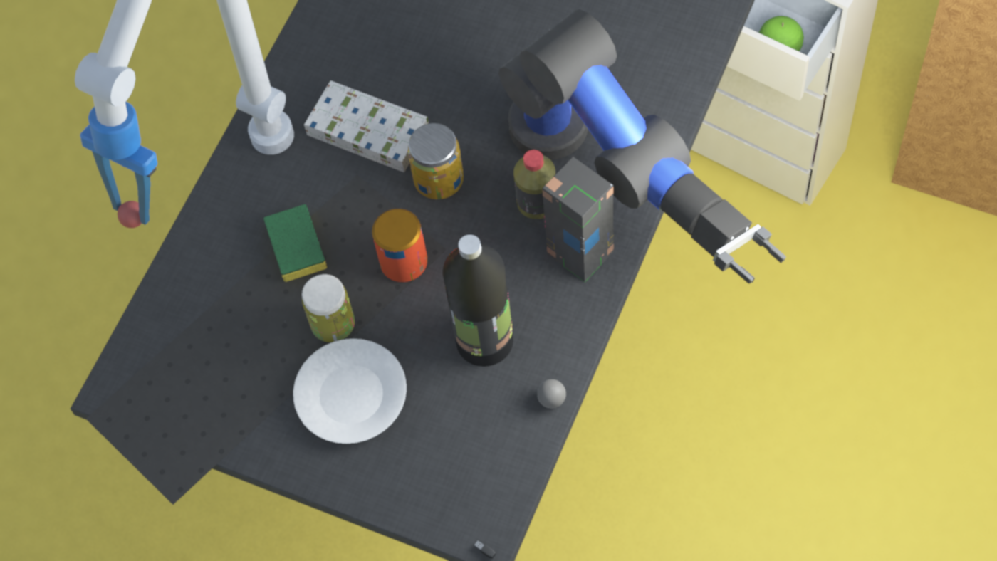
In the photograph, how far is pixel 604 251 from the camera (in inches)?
108.99

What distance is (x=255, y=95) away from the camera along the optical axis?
2.788 m

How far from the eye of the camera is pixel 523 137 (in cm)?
286.5

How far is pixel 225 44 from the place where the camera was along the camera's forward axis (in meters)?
4.044

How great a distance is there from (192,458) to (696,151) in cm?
153.8

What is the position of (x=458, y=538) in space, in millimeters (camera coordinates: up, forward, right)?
(-373, 2607, -57)

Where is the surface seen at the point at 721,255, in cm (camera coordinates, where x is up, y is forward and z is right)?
(3.6, 257.1, 31.7)

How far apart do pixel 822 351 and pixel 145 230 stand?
1.439 metres

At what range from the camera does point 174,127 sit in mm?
3952

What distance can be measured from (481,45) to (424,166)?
31.4 centimetres

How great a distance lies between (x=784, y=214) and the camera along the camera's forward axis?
376.4 cm

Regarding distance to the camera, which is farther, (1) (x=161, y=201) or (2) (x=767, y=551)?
(1) (x=161, y=201)

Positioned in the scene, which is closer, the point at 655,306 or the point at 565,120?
the point at 565,120

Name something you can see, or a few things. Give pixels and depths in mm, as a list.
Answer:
- plate [350,391]: 2718 mm
- box [364,125]: 2895 mm

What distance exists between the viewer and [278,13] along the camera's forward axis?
407.4 centimetres

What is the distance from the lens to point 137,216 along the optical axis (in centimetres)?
259.0

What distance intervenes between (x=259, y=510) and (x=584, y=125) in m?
1.140

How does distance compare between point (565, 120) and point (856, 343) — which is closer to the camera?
point (565, 120)
